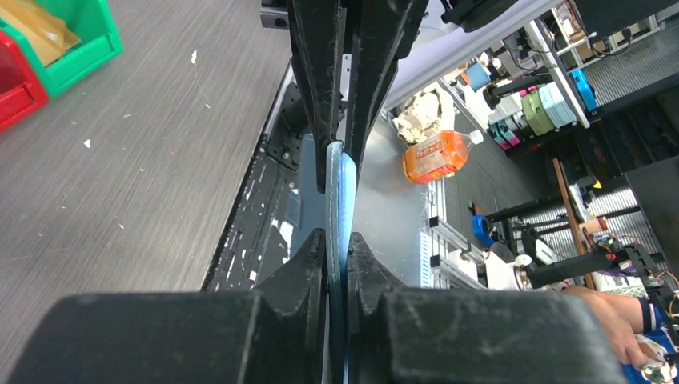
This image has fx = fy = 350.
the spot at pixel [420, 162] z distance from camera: 87.6 cm.
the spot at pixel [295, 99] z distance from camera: 67.9 cm.
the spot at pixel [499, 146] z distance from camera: 461.0 cm.
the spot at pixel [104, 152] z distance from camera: 41.0 cm.
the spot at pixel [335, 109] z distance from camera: 13.6 cm.
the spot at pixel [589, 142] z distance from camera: 453.2 cm.
